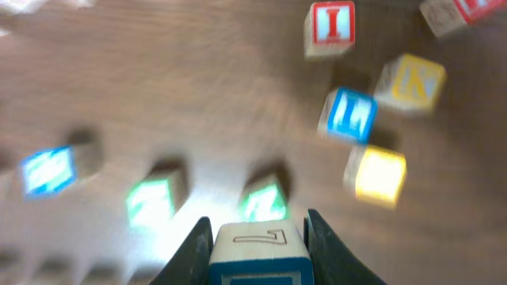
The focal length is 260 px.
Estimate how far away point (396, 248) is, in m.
0.222
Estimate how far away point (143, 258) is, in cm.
23.2
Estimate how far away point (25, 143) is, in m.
0.227
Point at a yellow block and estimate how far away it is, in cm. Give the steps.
Pixel: (381, 175)
Opposite edges: (358, 170), (402, 182)
Span in pixels = √((402 - 358)² + (182 - 170)²) = 46 px
Actual span ≈ 3.3 cm
Depth = focal length × actual span / span in pixels = 260 × 3.3 / 46 = 18.7 cm
